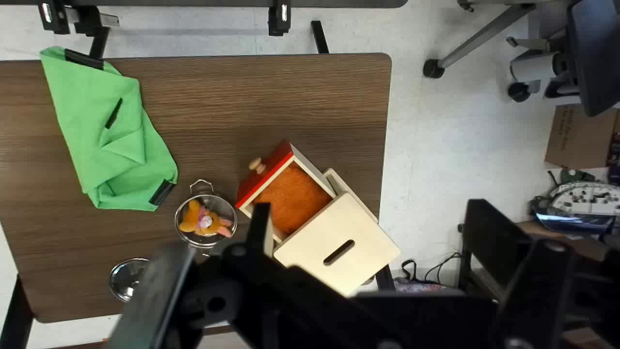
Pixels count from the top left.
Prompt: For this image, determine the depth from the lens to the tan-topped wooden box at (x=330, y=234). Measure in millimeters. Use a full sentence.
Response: Seen from the camera, the tan-topped wooden box at (x=330, y=234) lies at a depth of 526 mm.

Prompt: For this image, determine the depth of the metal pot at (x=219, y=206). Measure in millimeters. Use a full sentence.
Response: Seen from the camera, the metal pot at (x=219, y=206) lies at a depth of 586 mm.

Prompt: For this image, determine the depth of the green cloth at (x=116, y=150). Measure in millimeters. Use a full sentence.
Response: Seen from the camera, the green cloth at (x=116, y=150) lies at a depth of 518 mm.

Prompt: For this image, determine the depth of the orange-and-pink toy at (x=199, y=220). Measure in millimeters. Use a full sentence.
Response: Seen from the camera, the orange-and-pink toy at (x=199, y=220) lies at a depth of 559 mm.

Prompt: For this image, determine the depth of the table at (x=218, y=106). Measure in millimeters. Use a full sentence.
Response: Seen from the camera, the table at (x=218, y=106) lies at a depth of 541 mm.

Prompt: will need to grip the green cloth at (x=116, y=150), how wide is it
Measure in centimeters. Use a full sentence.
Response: The true width of the green cloth at (x=116, y=150) is 11.9 cm.

